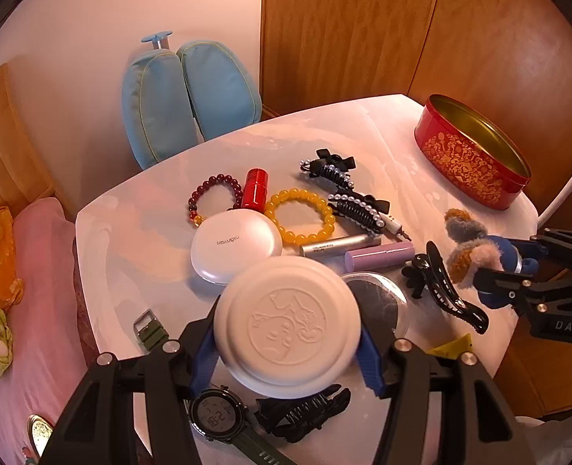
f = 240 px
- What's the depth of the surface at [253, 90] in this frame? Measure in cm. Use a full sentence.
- In this image, the depth of the surface at [253, 90] is roughly 65.2 cm.
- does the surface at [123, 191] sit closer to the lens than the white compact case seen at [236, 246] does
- no
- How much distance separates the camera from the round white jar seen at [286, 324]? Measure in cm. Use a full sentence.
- The round white jar seen at [286, 324] is at a depth of 8.6 cm.
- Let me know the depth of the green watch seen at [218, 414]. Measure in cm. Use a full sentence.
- In camera coordinates, the green watch seen at [218, 414] has a depth of 13.6 cm.
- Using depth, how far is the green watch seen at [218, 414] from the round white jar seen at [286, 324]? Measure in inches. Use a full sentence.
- The distance separating the green watch seen at [218, 414] and the round white jar seen at [286, 324] is roughly 4.9 in.
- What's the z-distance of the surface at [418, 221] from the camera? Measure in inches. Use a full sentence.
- The surface at [418, 221] has a depth from the camera of 10.5 in.
